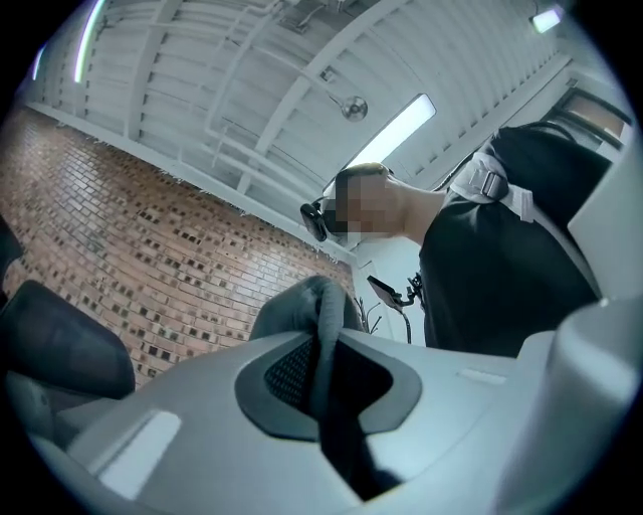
(1) depth from camera for the spot at (188,254)
(A) 2.9 feet
(B) 0.7 feet
(C) 1.1 feet
(D) 1.8 feet
Solution: A
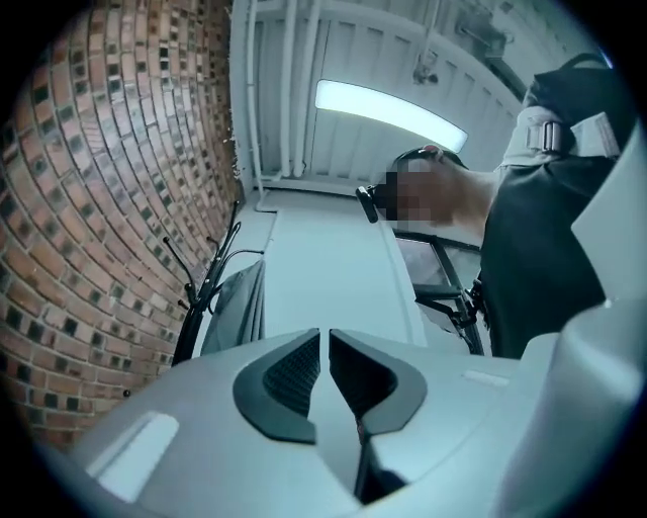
(2) depth from camera for the spot at (304,269)
(A) 3.2 feet
(B) 1.8 feet
Solution: A
